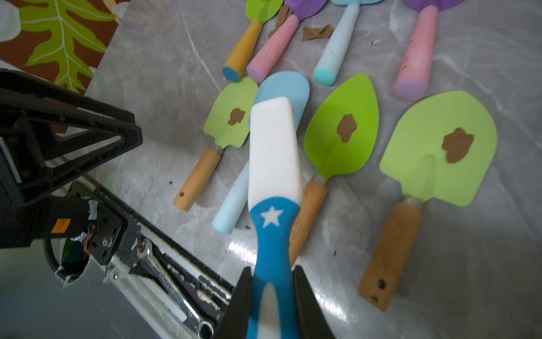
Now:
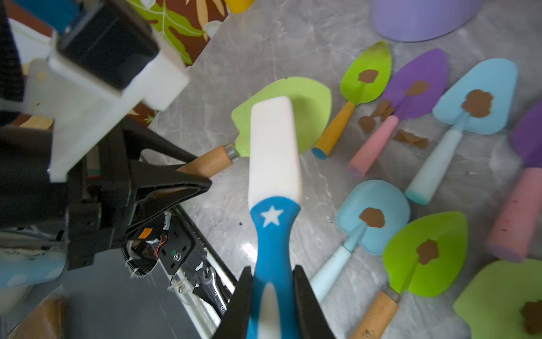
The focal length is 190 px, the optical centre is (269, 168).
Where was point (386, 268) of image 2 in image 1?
[312, 161]
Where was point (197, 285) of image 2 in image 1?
[135, 264]
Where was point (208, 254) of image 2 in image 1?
[142, 227]
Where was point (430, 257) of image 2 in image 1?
[350, 132]
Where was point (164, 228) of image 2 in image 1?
[90, 218]
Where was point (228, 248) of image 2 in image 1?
[161, 212]
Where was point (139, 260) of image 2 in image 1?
[69, 264]
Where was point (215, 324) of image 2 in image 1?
[159, 299]
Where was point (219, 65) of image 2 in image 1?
[132, 40]
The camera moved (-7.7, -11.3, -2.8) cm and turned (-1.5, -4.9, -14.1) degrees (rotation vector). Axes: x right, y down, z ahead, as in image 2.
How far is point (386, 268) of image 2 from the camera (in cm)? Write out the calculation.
Same point in image 1: (312, 161)
Lens distortion: small, but non-square pixels can throw off triangulation
Estimated depth ≈ 23.4 cm
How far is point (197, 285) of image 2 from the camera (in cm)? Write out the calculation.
Same point in image 1: (135, 264)
Lens distortion: small, but non-square pixels can throw off triangulation
Estimated depth ≈ 33.3 cm
